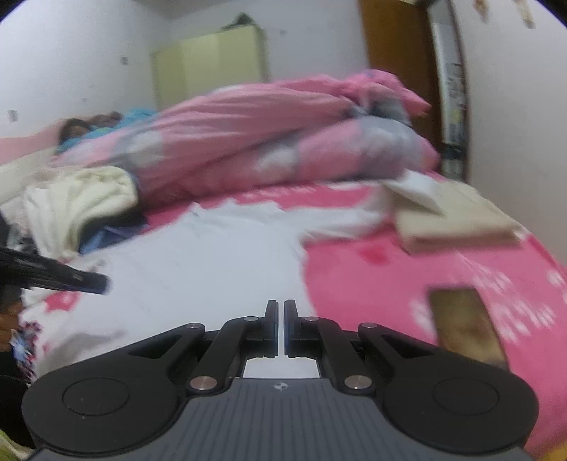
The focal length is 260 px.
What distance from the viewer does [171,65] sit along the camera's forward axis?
1935 mm

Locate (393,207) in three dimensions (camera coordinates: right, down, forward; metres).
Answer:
(0.213, -0.068, 0.471)

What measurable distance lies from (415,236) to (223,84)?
227.1 cm

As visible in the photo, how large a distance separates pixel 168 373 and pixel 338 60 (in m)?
2.78

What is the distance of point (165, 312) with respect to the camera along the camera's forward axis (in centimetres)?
33.4

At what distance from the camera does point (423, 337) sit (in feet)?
0.80

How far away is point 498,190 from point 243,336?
5.929ft

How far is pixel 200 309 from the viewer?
0.33m

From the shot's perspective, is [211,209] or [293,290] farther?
[211,209]

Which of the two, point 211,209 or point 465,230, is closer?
point 465,230

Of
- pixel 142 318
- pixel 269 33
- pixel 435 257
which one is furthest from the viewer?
pixel 269 33

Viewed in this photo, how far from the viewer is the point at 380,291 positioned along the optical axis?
1.078 ft

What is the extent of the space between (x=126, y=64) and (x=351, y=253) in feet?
8.01

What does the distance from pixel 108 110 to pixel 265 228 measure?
192.4 centimetres

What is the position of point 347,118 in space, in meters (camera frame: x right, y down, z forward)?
(0.227, -0.432, 0.826)

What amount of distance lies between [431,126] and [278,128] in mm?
2126

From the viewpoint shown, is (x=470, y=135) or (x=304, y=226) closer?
(x=304, y=226)

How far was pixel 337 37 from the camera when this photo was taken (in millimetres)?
1968

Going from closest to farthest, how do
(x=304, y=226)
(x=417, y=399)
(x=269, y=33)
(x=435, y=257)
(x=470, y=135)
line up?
(x=417, y=399), (x=435, y=257), (x=304, y=226), (x=470, y=135), (x=269, y=33)

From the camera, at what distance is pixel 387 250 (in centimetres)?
42.4

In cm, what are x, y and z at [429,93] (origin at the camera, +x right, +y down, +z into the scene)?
(141.7, -143.3, 195.2)

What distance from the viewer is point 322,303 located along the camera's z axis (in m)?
0.32

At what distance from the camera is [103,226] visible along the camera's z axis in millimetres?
567
